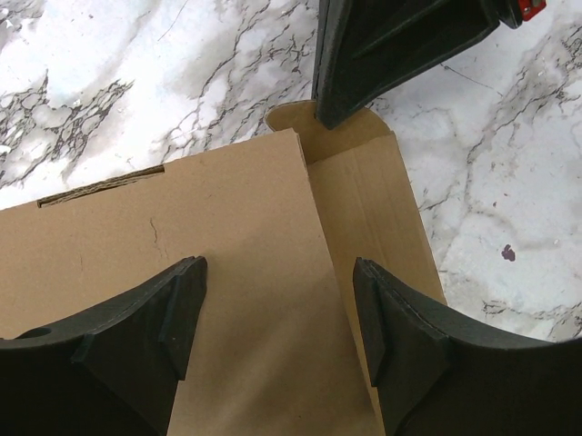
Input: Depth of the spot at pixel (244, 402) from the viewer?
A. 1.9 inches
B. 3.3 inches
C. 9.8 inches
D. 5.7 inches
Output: D
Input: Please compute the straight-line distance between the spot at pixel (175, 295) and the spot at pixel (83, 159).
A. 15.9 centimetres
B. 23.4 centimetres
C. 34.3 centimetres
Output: A
